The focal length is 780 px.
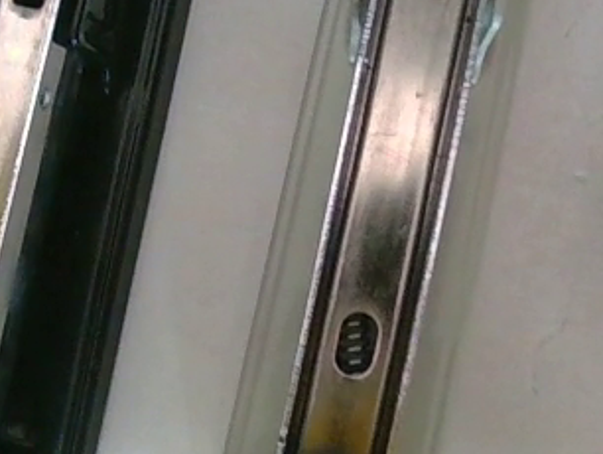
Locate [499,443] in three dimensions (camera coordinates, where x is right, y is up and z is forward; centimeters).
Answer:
(3.4, -3.7, 13.2)

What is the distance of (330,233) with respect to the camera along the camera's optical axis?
107 mm

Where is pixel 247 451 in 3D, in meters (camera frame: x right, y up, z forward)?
(-0.010, -0.039, 0.135)

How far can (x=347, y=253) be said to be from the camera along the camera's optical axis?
0.107m

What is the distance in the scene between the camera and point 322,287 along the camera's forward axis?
4.23 inches

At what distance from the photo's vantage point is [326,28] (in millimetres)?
137

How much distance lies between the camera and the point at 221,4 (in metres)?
0.139

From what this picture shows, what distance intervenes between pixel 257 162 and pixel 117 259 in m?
0.030

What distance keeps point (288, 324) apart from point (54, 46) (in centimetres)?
6.0

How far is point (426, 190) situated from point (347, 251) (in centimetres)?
1.4

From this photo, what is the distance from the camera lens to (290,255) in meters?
0.136

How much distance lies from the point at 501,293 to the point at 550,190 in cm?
1.9

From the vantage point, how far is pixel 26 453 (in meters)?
0.134

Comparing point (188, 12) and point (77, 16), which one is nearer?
point (77, 16)

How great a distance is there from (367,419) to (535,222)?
0.159 ft

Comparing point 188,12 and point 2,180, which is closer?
point 2,180

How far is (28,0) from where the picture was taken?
115 mm

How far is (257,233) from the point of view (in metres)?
0.138

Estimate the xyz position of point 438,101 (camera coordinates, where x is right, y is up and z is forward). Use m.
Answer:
(0.019, 0.017, 0.107)

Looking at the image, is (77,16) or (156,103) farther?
(156,103)
